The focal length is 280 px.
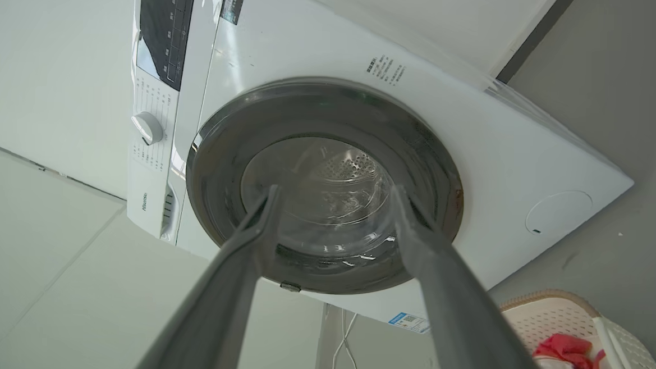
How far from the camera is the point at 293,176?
570 millimetres

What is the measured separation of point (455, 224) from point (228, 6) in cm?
48.7

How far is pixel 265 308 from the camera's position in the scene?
4.528 feet

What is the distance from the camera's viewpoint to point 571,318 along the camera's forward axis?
1.393 ft

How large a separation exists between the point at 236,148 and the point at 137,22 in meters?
0.230

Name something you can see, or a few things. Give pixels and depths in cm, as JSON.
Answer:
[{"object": "door", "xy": [322, 187], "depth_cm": 58.9}]

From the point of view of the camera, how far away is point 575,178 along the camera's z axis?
1.483 feet

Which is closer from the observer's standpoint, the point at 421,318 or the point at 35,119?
the point at 421,318

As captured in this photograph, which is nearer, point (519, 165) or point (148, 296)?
point (519, 165)

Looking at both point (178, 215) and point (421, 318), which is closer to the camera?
point (178, 215)

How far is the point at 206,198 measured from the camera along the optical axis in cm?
53.2

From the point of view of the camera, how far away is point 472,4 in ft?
2.613

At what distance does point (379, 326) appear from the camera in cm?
111.1

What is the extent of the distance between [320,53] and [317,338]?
140.0 cm

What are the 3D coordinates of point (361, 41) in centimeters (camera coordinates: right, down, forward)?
(4.5, -19.2, 36.4)

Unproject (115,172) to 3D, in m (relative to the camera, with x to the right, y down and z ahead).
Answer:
(-1.094, -0.061, 1.412)

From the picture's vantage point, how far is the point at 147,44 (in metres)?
0.416

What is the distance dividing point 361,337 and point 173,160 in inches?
43.07
